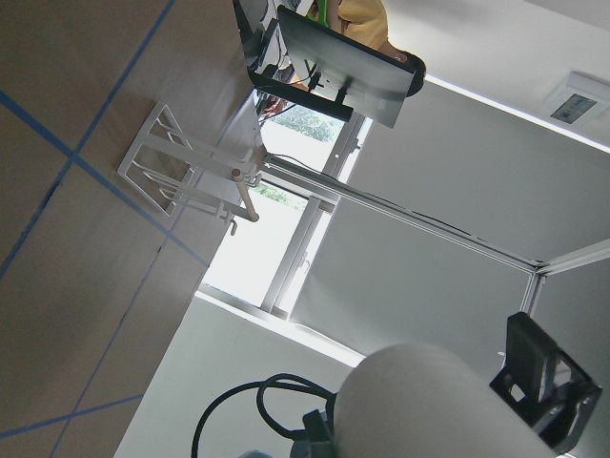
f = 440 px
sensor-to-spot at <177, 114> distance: 0.8 m
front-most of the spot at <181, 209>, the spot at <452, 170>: the spot at <181, 209>
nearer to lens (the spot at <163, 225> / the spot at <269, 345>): the spot at <163, 225>
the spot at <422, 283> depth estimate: 2.5 m
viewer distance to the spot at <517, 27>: 2.1 m
